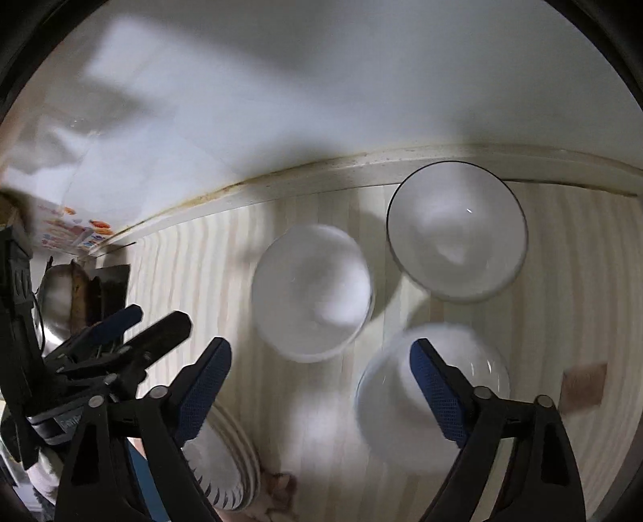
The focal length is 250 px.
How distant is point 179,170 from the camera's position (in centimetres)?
24.0

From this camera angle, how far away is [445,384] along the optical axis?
74 millimetres

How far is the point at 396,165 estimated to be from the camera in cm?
22.2

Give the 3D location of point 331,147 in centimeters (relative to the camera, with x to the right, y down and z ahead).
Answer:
(1.0, -12.0, 21.5)

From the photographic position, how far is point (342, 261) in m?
0.258

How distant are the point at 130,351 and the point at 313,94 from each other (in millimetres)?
221

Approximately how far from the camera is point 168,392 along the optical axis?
65 mm

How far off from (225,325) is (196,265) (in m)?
0.120

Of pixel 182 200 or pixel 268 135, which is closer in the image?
pixel 268 135

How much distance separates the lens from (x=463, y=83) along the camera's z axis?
0.374 ft

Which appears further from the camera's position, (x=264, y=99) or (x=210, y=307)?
(x=210, y=307)

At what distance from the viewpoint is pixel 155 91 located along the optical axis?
0.119 m

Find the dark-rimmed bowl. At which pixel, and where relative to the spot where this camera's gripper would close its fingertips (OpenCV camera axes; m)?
(456, 230), offset (0.136, -0.079, 0.093)

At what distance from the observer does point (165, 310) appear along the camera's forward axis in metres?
0.390

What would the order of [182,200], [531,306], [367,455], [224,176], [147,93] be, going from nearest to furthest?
1. [147,93]
2. [531,306]
3. [367,455]
4. [224,176]
5. [182,200]

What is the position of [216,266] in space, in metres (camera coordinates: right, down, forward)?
(-0.155, -0.011, 0.346)

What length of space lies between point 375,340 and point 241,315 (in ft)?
0.576

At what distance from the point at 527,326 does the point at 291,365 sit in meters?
0.260
